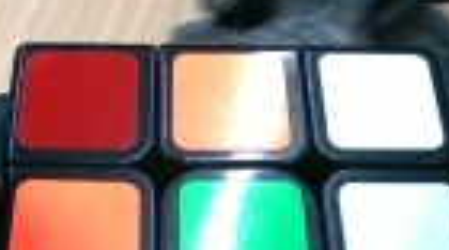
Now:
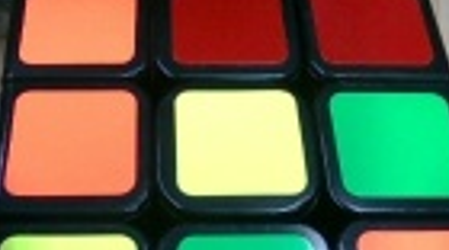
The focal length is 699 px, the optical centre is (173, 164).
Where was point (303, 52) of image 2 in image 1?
moved
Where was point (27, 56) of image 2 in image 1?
moved
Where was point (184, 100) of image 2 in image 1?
moved
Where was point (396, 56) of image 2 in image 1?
moved
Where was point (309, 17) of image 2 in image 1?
moved
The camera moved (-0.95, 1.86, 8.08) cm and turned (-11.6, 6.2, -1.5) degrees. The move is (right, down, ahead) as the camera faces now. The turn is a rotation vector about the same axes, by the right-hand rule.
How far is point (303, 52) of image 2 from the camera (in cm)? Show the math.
Same point in image 1: it moved, so can't triangulate
Estimated depth: about 9.1 cm
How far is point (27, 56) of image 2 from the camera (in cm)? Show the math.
Same point in image 1: it moved, so can't triangulate
Estimated depth: about 9.0 cm
